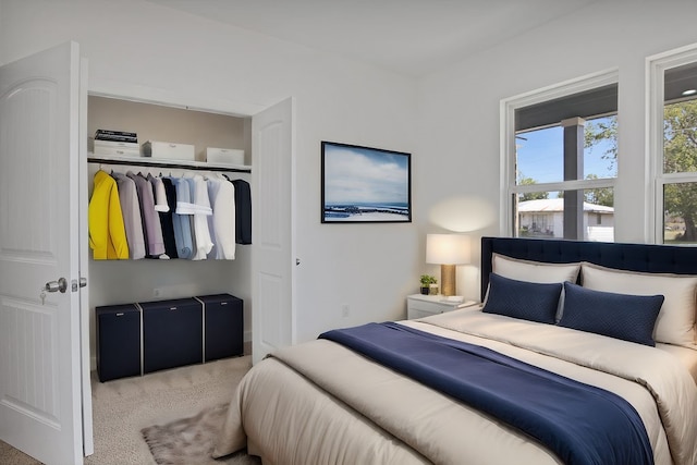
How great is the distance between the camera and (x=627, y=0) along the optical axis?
281 cm

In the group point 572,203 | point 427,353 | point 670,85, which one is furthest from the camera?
point 572,203

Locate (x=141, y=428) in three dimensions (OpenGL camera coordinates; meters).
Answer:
(-1.21, -1.14, -2.48)

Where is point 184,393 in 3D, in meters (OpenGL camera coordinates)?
(-1.15, -1.13, -3.00)

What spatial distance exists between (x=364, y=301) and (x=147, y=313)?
189 centimetres

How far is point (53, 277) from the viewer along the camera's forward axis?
2.05 meters

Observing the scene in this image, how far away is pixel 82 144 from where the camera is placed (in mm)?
2197

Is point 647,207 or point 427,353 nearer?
point 427,353

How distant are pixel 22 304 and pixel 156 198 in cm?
142

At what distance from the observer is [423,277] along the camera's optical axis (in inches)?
162

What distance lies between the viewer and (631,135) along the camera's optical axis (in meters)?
2.85

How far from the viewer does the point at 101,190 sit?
3.19 metres

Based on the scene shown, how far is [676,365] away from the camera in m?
1.97

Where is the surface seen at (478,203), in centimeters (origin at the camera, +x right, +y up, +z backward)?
(117, 26, -383)

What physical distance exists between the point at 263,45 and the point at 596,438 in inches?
132

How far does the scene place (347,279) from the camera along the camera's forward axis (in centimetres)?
398

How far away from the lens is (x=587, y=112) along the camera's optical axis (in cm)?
321

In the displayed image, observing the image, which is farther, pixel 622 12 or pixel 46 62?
pixel 622 12

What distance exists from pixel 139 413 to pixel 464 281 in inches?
110

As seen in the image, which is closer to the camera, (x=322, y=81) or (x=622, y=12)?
(x=622, y=12)

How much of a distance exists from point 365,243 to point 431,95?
1.63m

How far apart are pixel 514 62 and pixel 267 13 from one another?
6.61ft

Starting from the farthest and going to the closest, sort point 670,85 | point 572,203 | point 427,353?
1. point 572,203
2. point 670,85
3. point 427,353
